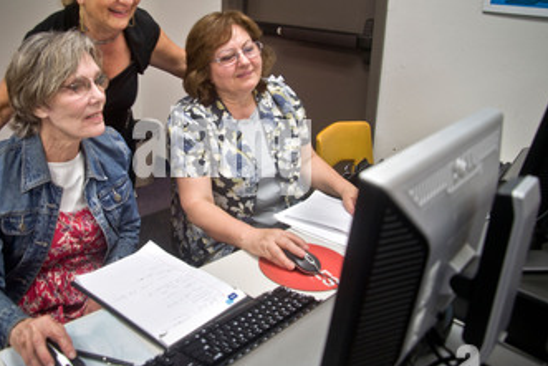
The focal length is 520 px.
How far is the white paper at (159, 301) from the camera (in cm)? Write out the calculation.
Opposite edges: (74, 281), (246, 295)
Real size ≈ 38.5 cm
Apparent size = √((246 - 74)² + (295 - 281)²) = 173 px
Depth = focal length · real size / apparent size = 520 · 38.5 / 173 = 115.7 cm
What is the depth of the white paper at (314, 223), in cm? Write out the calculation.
Opposite edges: (277, 214), (347, 243)
Real size ≈ 22.8 cm
Apparent size = √((347 - 277)² + (243 - 214)²) = 76 px
Depth = focal length · real size / apparent size = 520 · 22.8 / 76 = 156.0 cm
